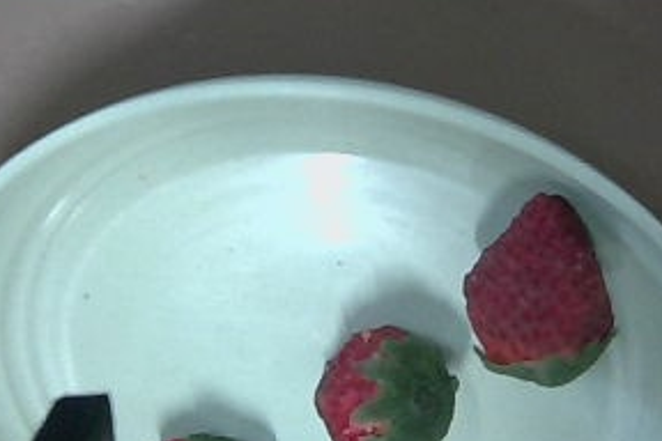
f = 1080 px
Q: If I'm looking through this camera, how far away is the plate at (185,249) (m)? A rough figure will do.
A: Depth: 0.25 metres.
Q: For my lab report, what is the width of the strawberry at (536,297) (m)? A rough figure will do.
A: About 0.03 metres across.
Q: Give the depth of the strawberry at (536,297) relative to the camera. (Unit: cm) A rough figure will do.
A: Somewhere near 21 centimetres.
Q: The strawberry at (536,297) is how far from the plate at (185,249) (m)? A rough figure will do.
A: Roughly 0.09 metres.
